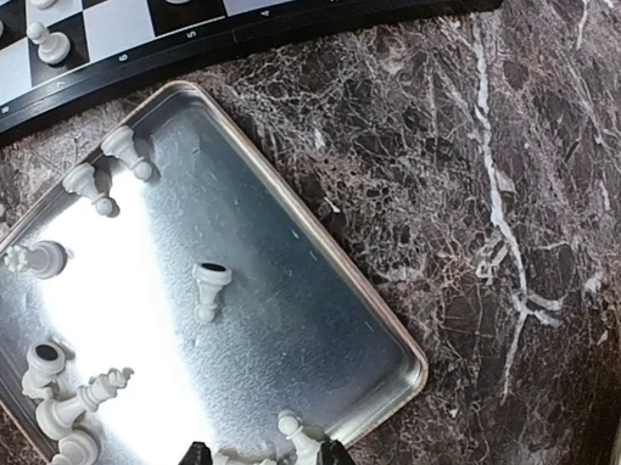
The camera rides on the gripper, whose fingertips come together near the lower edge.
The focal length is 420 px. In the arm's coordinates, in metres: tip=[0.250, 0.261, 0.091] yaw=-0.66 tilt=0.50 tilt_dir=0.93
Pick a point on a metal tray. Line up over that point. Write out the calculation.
Metal tray: pixel (306, 340)
Going straight down, the gripper lands at: (268, 380)
Error right in the image ~ 0.016 m
Error up in the image ~ 0.017 m
Image right, in the arm's axes = (cos(yaw), sin(yaw)) = (cos(-0.66), sin(-0.66)) = (0.790, -0.613)
Image up, in the arm's axes = (-sin(yaw), cos(yaw)) = (0.613, 0.790)
Move = error right * image right + error up * image up = 0.016 * (0.790, -0.613) + 0.017 * (0.613, 0.790) = (0.023, 0.004) m
Target = tip + move = (0.250, 0.261) + (0.023, 0.004) = (0.273, 0.265) m
Length of the move = sqrt(0.023**2 + 0.004**2) = 0.023 m
Already lined up (within 0.02 m)? 0.023 >= 0.02, so no
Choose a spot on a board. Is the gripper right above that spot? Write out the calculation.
Board: pixel (133, 40)
Going straight down, the gripper lands at: (268, 380)
Error right in the image ~ -0.058 m
Error up in the image ~ 0.148 m
Image right, in the arm's axes = (cos(yaw), sin(yaw)) = (cos(-0.66), sin(-0.66)) = (0.790, -0.613)
Image up, in the arm's axes = (-sin(yaw), cos(yaw)) = (0.613, 0.790)
Move = error right * image right + error up * image up = -0.058 * (0.790, -0.613) + 0.148 * (0.613, 0.790) = (0.045, 0.152) m
Target = tip + move = (0.250, 0.261) + (0.045, 0.152) = (0.295, 0.413) m
Length of the move = sqrt(0.045**2 + 0.152**2) = 0.159 m
Lined up (within 0.02 m)? 0.159 >= 0.02, so no
